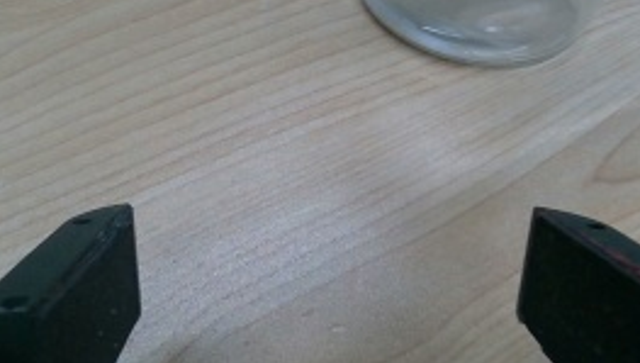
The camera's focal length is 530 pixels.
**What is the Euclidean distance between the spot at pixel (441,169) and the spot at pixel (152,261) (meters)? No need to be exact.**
They're about 0.08 m apart.

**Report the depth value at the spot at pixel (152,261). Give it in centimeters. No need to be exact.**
Close to 12 cm.

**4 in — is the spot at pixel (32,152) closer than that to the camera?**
nope

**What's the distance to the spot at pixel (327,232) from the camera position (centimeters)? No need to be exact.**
The camera is 13 cm from the spot at pixel (327,232).

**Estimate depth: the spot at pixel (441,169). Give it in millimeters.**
It's roughly 147 mm from the lens.

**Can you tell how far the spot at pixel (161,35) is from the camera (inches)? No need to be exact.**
It's 7 in away.

